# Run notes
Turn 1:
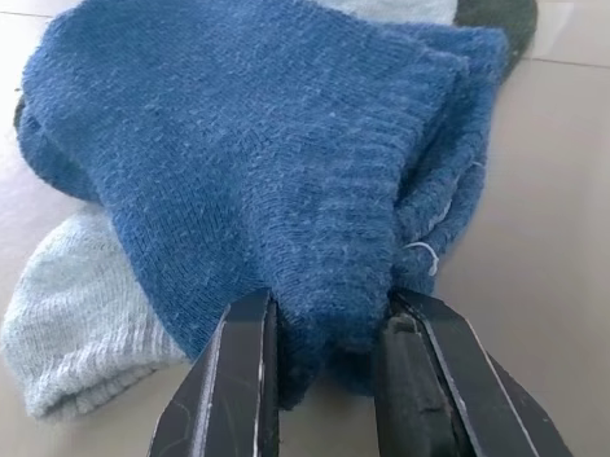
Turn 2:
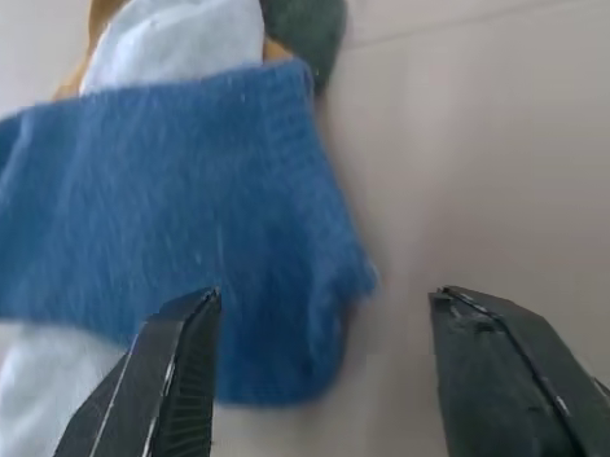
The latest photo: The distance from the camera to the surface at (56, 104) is 6.4 inches.
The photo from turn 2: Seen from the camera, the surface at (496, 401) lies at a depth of 2.9 inches.
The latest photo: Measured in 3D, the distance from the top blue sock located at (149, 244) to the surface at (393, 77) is 3.5 inches.
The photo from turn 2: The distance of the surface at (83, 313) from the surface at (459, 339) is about 3.7 inches.
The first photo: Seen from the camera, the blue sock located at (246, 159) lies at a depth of 4.1 inches.
